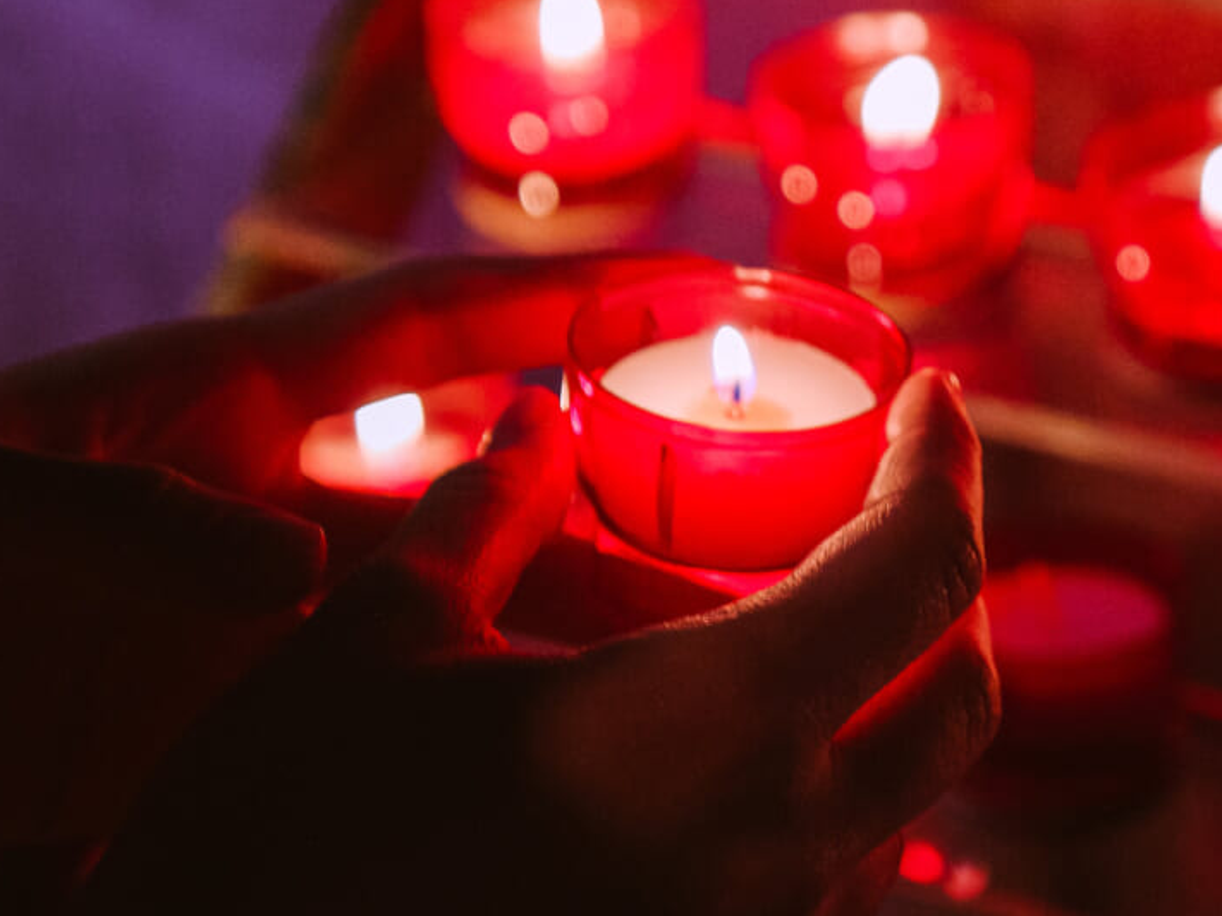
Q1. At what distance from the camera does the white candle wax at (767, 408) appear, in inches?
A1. 20.9

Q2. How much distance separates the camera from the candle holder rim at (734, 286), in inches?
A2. 21.3

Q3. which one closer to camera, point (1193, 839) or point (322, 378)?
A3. point (322, 378)

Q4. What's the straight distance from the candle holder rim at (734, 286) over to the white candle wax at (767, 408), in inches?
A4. 0.8

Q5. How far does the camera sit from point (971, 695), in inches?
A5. 19.5

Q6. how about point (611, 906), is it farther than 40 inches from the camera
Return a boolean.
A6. False

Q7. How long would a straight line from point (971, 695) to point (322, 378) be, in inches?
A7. 4.6

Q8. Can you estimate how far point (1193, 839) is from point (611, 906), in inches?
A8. 9.2

